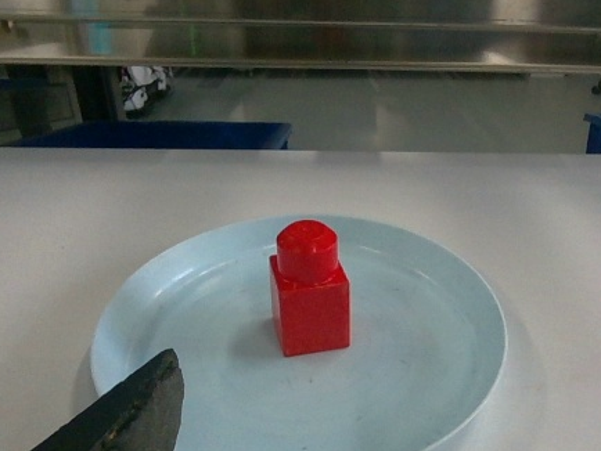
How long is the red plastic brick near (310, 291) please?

63 millimetres

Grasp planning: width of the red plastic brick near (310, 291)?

34 millimetres

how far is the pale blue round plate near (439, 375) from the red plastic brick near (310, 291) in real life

71 millimetres

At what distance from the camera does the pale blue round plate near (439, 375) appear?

253 millimetres

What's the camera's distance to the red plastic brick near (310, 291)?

241 millimetres

